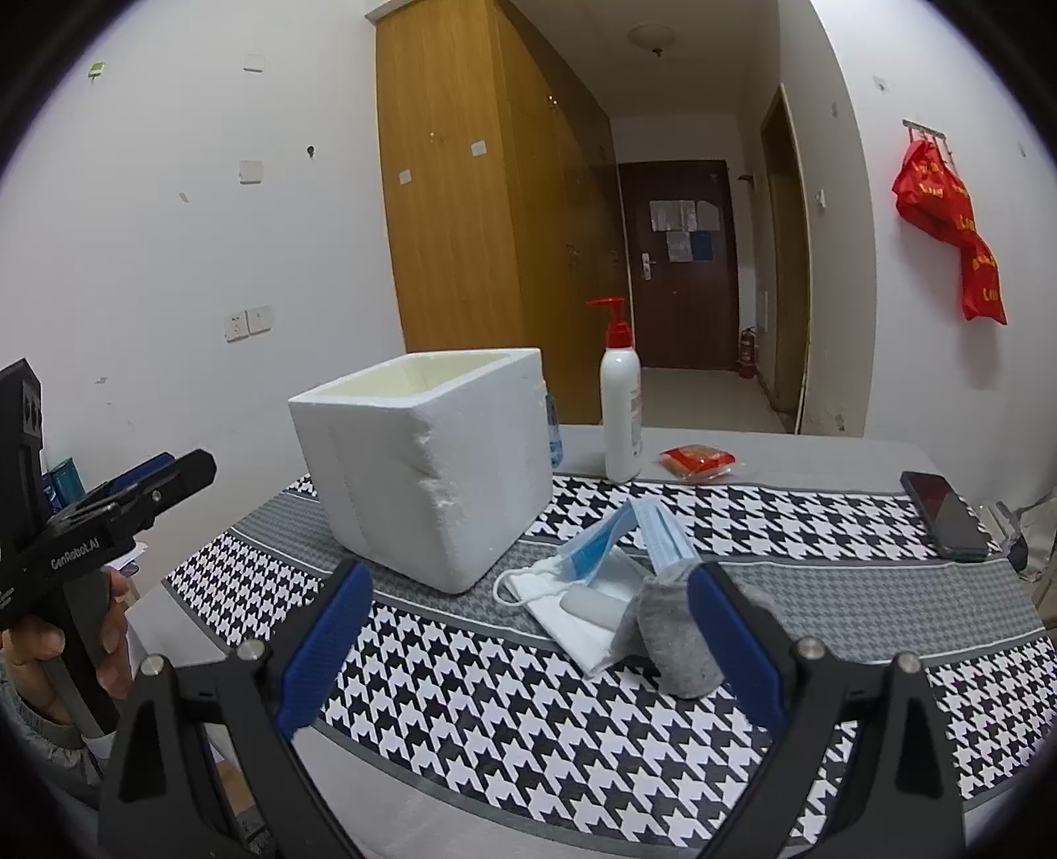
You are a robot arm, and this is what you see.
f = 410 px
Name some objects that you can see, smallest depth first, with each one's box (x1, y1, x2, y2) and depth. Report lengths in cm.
gray cloth: [611, 560, 777, 698], 20.0 cm
white styrofoam box: [289, 349, 552, 593], 26.1 cm
blue face mask: [493, 498, 698, 606], 30.0 cm
white cloth: [504, 548, 650, 676], 30.2 cm
white pump bottle: [588, 297, 642, 484], 39.7 cm
red plastic bag: [659, 445, 736, 483], 41.9 cm
gray cloth: [233, 493, 557, 638], 43.3 cm
wooden wardrobe: [377, 0, 628, 424], 124.4 cm
brown door: [762, 93, 811, 416], 179.2 cm
brown door: [619, 161, 739, 370], 307.7 cm
red fire extinguisher: [739, 327, 756, 379], 321.6 cm

